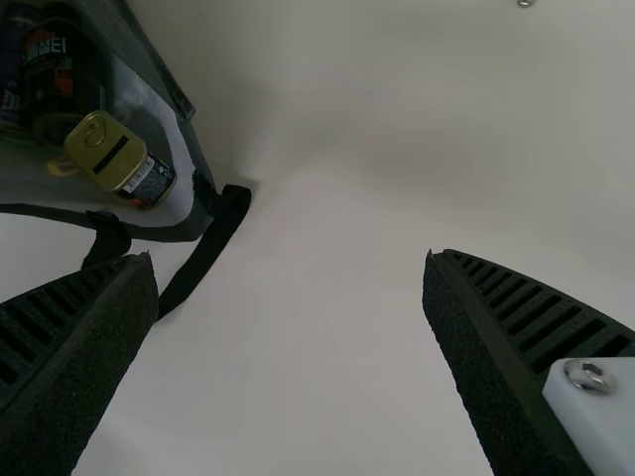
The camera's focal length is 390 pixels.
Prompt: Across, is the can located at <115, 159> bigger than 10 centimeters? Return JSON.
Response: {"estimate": false}

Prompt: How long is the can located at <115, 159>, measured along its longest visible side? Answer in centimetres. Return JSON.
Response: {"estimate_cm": 10.8}

